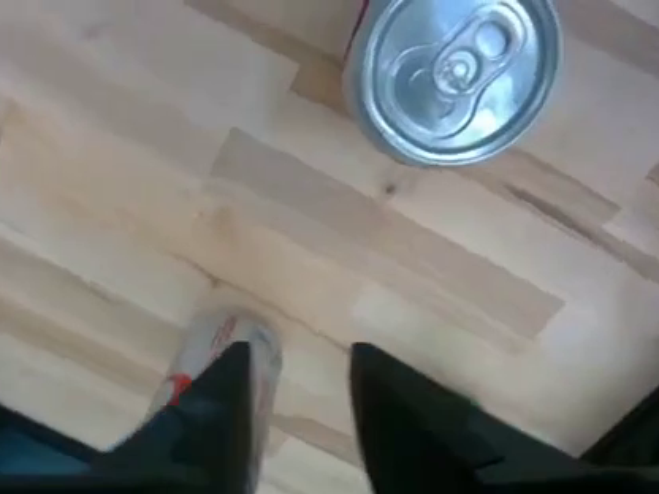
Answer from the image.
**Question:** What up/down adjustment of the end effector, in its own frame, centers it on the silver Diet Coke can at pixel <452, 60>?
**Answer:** 6.3cm up

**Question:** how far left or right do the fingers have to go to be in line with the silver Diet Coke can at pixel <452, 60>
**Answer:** 4.1cm right

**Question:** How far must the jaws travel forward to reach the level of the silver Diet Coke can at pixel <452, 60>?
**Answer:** Approximately 5.9cm

